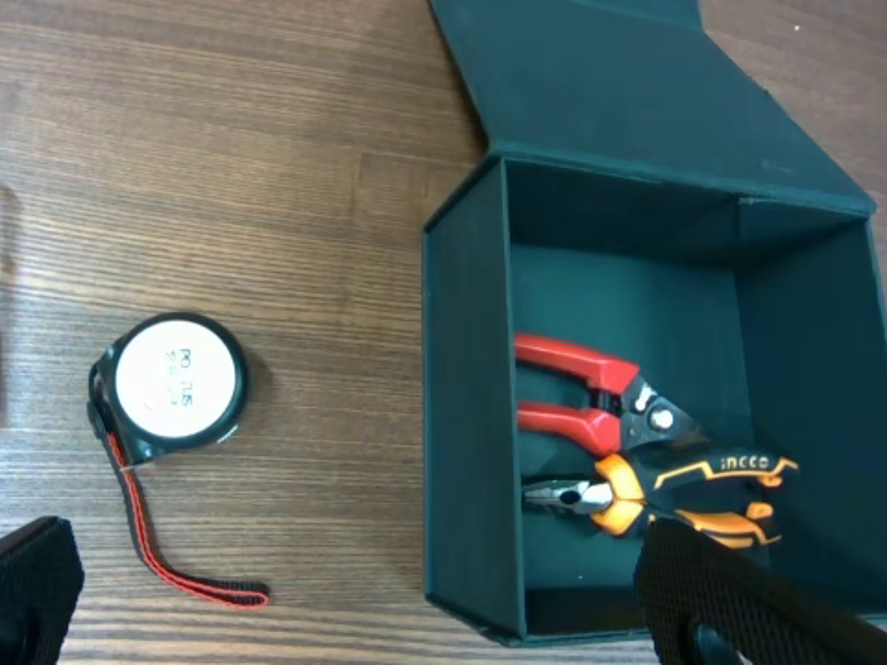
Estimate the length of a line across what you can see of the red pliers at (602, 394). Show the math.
Physical span ~ 4.7 cm
Endpoints: (585, 447), (615, 358)
Apparent span = sqrt((615 - 585)**2 + (447 - 358)**2) = 94 px
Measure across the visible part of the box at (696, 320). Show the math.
Physical span ~ 21.1 cm
Endpoints: (423, 322), (884, 319)
Apparent span = sqrt((884 - 423)**2 + (322 - 319)**2) = 461 px
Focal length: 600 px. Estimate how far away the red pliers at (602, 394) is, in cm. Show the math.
Depth = focal length * physical span / apparent span = 600 * 4.7 / 94 = 30.0 cm
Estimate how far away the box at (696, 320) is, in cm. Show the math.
Depth = focal length * physical span / apparent span = 600 * 21.1 / 461 = 27.5 cm
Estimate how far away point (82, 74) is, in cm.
28.2
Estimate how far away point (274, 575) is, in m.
0.255
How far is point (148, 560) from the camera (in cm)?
24.1
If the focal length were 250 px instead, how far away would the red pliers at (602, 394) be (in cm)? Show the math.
Depth = focal length * physical span / apparent span = 250 * 4.7 / 94 = 12.5 cm
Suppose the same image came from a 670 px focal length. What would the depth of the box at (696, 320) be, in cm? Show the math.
Depth = focal length * physical span / apparent span = 670 * 21.1 / 461 = 30.7 cm
